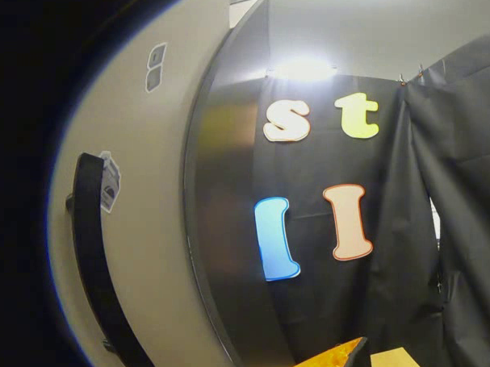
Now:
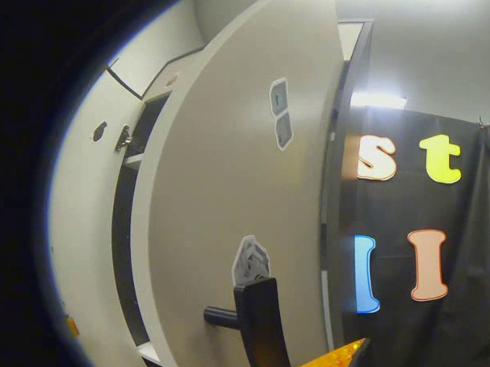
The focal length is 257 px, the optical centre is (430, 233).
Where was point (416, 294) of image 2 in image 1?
[338, 253]
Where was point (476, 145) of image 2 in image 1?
[396, 101]
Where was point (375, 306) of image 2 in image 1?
[295, 270]
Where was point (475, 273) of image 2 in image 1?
[400, 227]
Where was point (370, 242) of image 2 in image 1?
[284, 203]
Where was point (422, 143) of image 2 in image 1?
[338, 102]
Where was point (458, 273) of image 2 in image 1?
[383, 229]
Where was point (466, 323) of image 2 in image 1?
[397, 280]
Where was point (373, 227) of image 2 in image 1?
[286, 187]
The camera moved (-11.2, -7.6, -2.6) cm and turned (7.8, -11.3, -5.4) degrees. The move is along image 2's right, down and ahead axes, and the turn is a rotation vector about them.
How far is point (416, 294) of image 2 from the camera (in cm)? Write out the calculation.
In image 1: (338, 253)
Lens distortion: too large to triangulate
Depth ≈ 94.4 cm
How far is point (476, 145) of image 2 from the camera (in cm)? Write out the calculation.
In image 1: (396, 101)
Lens distortion: too large to triangulate
Depth ≈ 122.1 cm
